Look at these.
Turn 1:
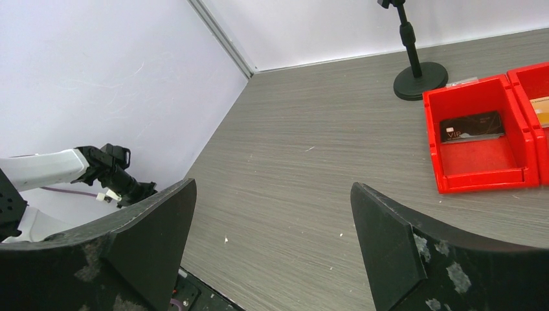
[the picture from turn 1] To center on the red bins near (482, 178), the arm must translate right.
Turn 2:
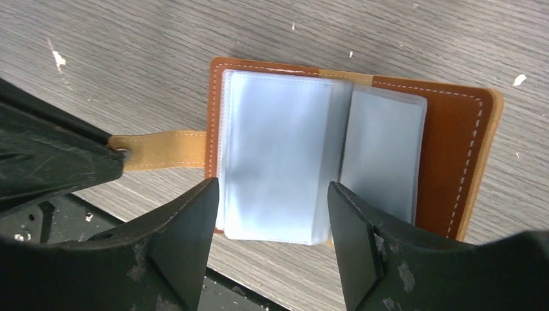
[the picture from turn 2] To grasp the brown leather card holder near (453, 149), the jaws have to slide right.
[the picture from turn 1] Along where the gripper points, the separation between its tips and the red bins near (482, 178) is 15 cm.
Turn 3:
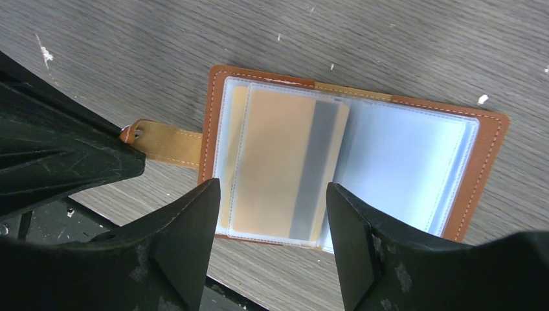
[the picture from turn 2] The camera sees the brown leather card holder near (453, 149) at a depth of 11 cm.
